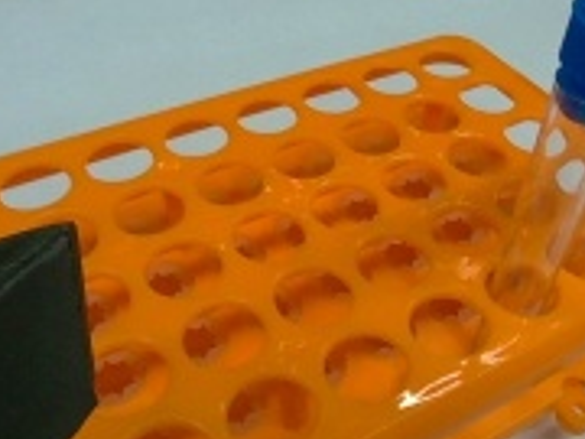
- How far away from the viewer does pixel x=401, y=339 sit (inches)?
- 6.1 in
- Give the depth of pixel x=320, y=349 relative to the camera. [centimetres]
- 15.4 cm
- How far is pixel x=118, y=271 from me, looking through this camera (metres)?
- 0.170 m
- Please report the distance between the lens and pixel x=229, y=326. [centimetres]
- 16.3 cm
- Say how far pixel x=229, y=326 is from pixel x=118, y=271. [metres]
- 0.030 m
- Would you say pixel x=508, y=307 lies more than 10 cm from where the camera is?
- yes
